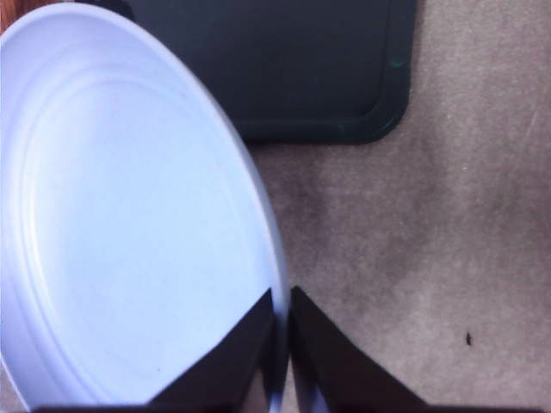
Operator: Along the viewing direction, how far away is the point at x=263, y=241 in centimeters? Leave out the unit.
Robot: 9.6
Operator: does the point at x=473, y=181 sit closer to the lens than the point at x=136, y=75 does
Return a boolean.
Robot: False
Operator: how far away is the point at x=431, y=152 from the camera in this shot
I need it in centimeters. Leave out the unit.
Robot: 19.0
Operator: Please determine how far apart the point at x=263, y=241 and the point at x=473, y=181 are. I need it in centimeters. Leave out the unit.
Robot: 12.7
Operator: The point at x=159, y=83 — depth in centimeters? Leave out the unit.
Robot: 12.9
